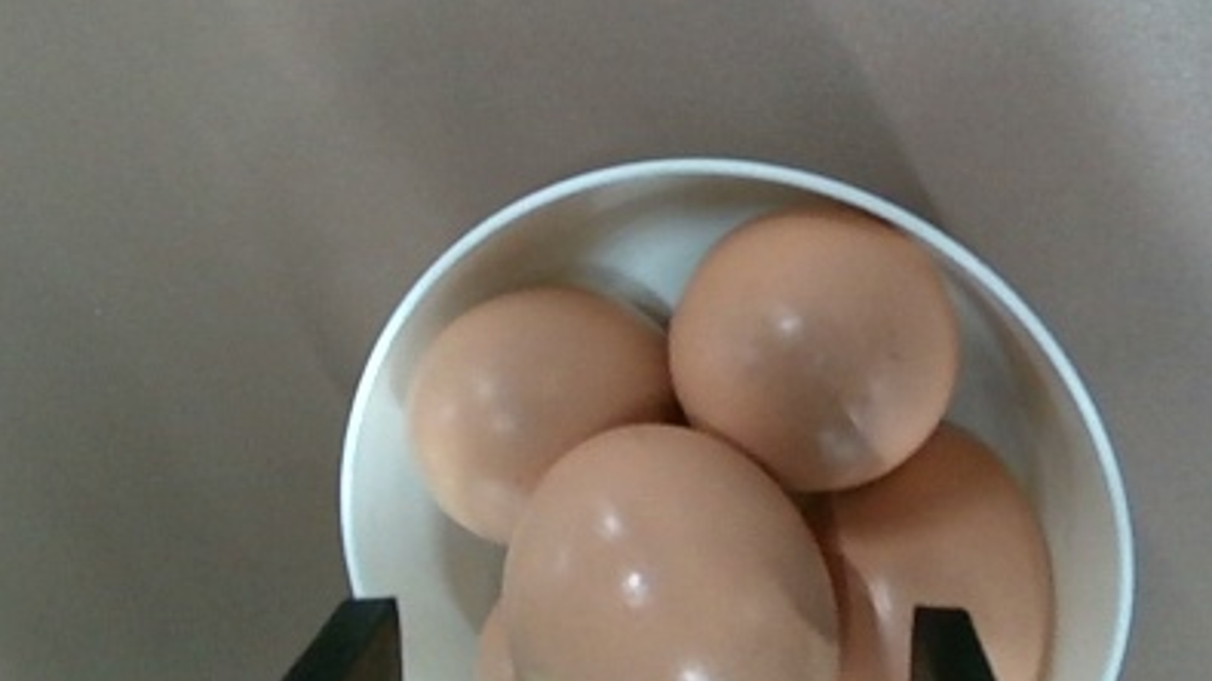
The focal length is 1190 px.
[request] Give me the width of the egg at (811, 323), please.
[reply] approx. 0.04 m
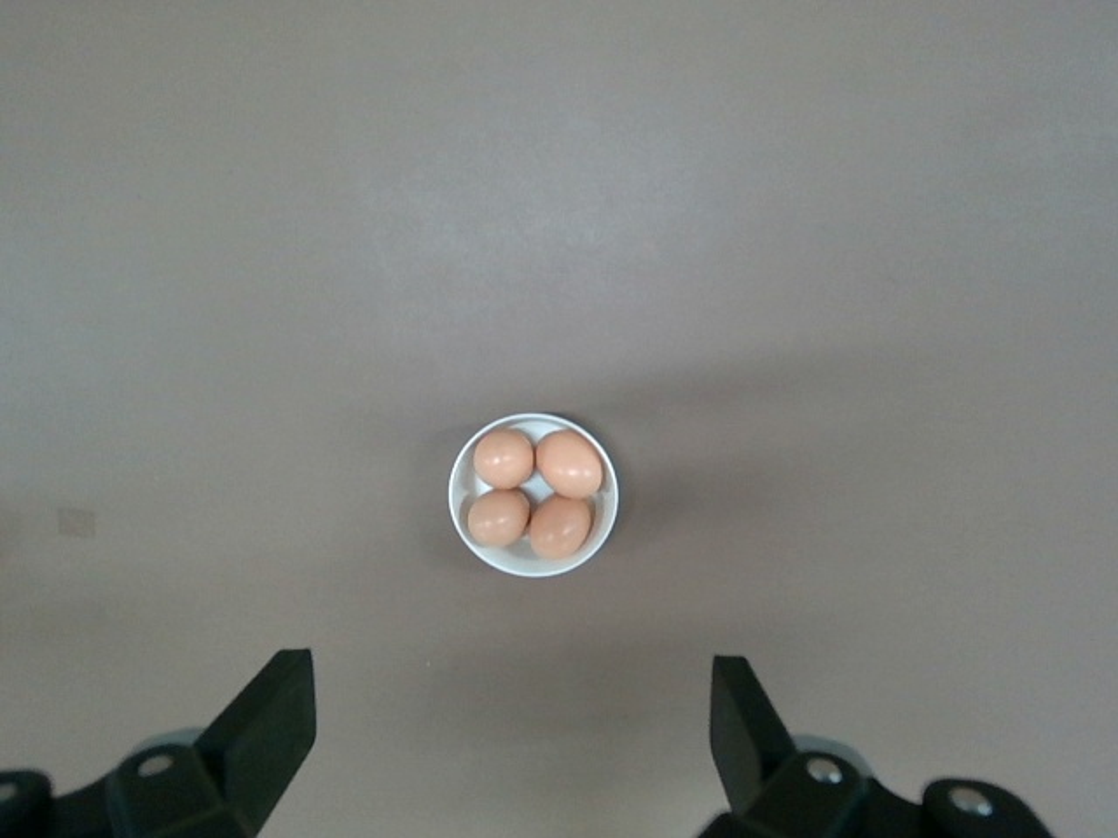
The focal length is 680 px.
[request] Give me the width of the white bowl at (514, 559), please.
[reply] approx. 0.12 m
